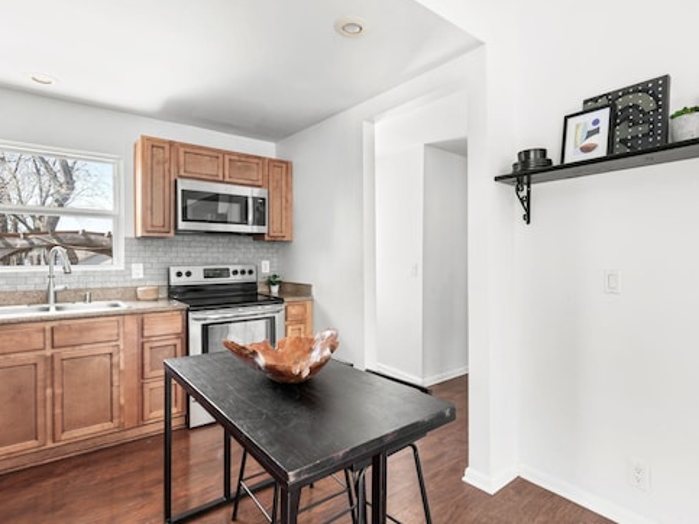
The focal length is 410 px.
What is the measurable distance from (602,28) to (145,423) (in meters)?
3.72

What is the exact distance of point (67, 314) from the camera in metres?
2.70

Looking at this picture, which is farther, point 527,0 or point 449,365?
point 449,365

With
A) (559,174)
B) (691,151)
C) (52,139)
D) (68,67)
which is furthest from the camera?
(52,139)

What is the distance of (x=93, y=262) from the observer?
11.2 ft

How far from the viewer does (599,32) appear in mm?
1982

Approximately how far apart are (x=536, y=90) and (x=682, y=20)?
69 centimetres

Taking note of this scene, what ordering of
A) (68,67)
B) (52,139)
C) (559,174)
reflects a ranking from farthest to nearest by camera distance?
(52,139), (68,67), (559,174)

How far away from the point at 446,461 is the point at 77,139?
364 cm

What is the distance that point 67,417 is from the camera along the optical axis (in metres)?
2.72

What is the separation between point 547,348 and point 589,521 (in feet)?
2.70

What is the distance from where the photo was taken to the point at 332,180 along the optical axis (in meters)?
3.59

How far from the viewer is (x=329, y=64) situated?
8.53 ft

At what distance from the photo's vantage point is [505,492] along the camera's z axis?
2.22 m

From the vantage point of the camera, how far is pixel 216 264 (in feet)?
13.1

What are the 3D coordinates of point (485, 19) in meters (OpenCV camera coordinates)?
(0.76, -1.34, 2.20)

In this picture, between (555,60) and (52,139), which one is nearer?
(555,60)

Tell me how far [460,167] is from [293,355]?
328 cm

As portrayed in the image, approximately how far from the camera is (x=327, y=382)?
1543mm

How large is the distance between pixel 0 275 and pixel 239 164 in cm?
193

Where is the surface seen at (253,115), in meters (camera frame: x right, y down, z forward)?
(-0.82, -1.28, 3.57)

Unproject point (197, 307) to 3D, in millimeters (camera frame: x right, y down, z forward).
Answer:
(-1151, 345, 3182)

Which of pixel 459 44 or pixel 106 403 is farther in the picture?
pixel 106 403
